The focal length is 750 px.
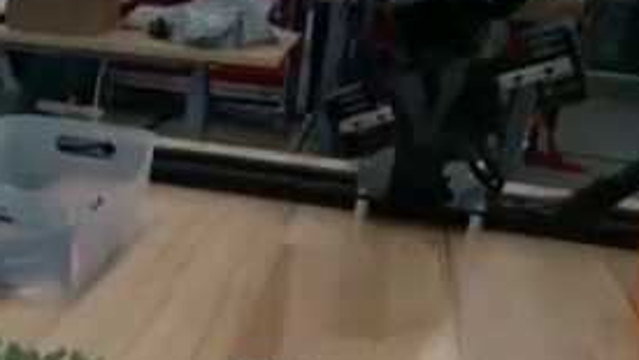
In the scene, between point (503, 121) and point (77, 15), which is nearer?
point (503, 121)

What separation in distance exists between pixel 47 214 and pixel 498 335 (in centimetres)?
32.0

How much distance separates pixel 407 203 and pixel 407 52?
0.204 meters

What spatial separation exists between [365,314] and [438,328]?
5.1cm

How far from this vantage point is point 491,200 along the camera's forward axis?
0.763m

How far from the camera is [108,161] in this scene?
2.123 feet

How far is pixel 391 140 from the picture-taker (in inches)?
24.35

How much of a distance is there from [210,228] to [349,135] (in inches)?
5.96

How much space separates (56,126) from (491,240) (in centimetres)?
41.0

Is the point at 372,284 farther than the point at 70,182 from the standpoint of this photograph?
No

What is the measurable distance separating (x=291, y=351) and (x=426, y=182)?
32.4 centimetres

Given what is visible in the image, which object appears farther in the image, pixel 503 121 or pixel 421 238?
pixel 421 238

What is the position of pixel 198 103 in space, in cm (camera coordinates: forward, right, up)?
(246.9, -39.7, 24.6)

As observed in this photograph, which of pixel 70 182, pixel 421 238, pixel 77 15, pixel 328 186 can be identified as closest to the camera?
pixel 70 182

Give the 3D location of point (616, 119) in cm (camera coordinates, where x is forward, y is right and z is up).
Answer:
(563.8, 203.5, 39.3)

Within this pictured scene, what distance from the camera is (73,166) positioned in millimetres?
650

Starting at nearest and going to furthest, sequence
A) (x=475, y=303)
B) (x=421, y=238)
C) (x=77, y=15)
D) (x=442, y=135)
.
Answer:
1. (x=442, y=135)
2. (x=475, y=303)
3. (x=421, y=238)
4. (x=77, y=15)

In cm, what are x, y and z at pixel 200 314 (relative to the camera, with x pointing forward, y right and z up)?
(50.5, -8.1, -9.2)

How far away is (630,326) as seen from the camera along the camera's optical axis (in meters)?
0.584

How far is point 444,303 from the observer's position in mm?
577

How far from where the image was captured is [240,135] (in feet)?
12.746

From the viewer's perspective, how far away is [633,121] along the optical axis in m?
5.608

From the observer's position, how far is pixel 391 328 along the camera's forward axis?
525mm
